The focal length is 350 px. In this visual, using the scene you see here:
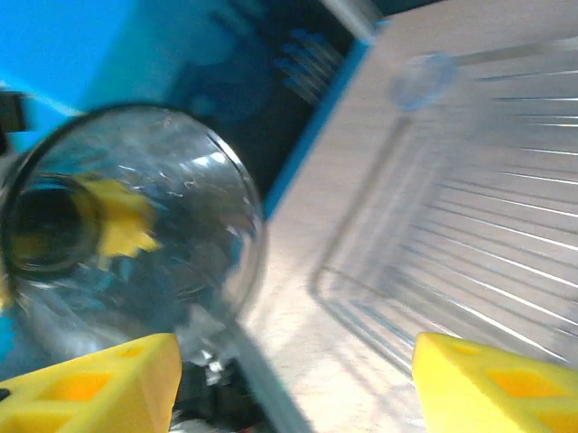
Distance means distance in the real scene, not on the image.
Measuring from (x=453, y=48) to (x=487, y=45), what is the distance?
0.200ft

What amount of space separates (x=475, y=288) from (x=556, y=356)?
93 millimetres

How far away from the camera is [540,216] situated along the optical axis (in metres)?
0.357

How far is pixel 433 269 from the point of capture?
422 millimetres

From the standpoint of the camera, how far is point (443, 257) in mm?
419

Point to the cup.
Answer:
(135,234)

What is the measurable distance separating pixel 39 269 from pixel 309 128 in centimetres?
71.6

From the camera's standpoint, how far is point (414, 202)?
0.486 meters

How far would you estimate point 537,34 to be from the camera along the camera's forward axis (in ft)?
1.481

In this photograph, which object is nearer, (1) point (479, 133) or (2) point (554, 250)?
(2) point (554, 250)

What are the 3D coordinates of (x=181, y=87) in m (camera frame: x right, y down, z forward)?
(-0.210, -0.254, 0.675)

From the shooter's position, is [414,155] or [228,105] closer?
[414,155]

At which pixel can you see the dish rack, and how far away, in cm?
[469,226], 41.1 cm

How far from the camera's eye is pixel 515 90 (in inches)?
17.36

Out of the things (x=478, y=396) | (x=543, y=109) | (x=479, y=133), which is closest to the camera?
(x=478, y=396)

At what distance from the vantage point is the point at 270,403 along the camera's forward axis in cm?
52.9

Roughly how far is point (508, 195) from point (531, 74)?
16.8 cm

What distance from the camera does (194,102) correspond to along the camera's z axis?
69.4cm

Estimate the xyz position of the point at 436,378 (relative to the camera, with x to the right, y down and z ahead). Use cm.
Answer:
(3.3, 3.6, 8.0)
